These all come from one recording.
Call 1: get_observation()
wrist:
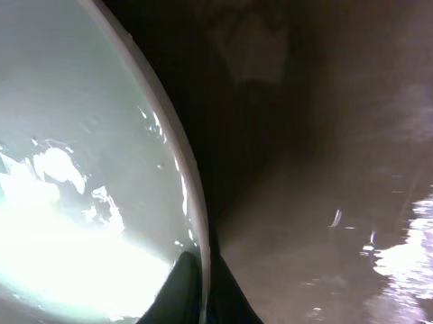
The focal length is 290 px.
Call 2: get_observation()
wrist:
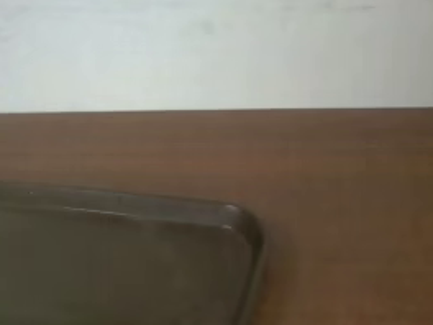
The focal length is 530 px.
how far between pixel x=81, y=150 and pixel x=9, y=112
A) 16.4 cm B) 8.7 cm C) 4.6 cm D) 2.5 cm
A)
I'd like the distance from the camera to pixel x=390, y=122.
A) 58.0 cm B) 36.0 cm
A)
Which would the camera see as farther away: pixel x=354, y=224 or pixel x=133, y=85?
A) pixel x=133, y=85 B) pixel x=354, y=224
A)
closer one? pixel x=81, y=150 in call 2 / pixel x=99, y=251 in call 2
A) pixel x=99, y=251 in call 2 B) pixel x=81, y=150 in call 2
A)
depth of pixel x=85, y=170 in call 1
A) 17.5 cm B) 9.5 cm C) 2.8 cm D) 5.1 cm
B)
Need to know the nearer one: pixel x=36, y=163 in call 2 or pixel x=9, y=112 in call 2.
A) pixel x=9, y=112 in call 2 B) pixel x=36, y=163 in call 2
B)
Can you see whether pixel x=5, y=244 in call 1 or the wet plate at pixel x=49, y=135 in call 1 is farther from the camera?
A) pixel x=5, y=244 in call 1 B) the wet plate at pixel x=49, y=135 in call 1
A)
